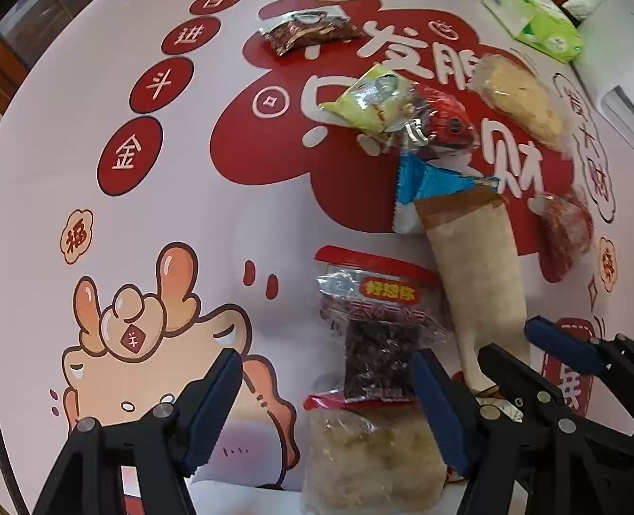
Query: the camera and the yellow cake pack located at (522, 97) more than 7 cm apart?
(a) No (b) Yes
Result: (b) Yes
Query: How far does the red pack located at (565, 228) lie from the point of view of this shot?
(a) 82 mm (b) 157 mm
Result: (b) 157 mm
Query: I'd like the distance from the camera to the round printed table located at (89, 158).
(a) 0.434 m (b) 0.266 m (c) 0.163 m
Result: (c) 0.163 m
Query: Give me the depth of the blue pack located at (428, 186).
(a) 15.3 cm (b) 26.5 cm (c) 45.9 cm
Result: (a) 15.3 cm
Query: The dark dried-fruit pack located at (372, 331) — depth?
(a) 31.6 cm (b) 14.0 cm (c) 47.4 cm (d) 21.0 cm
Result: (b) 14.0 cm
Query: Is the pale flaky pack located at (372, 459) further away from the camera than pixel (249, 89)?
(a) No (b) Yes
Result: (a) No
